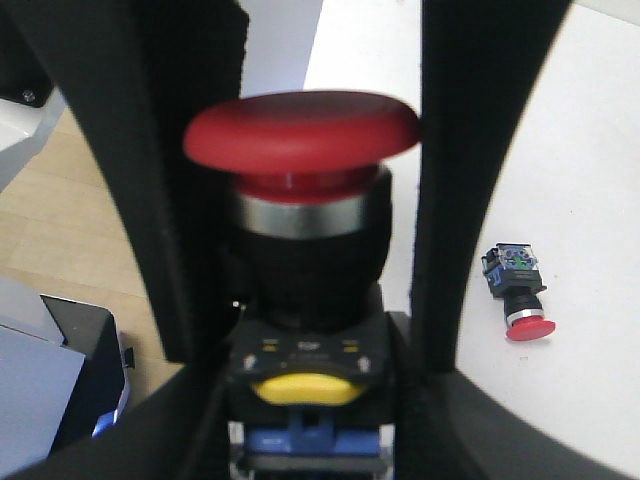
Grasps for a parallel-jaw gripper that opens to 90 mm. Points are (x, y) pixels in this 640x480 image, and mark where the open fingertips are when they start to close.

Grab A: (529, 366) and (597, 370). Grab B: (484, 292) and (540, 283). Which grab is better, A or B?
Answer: B

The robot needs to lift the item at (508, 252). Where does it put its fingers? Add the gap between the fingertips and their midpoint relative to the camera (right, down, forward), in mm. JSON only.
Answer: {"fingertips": [[482, 292], [546, 291]], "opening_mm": 59, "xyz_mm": [166, 53, 414]}

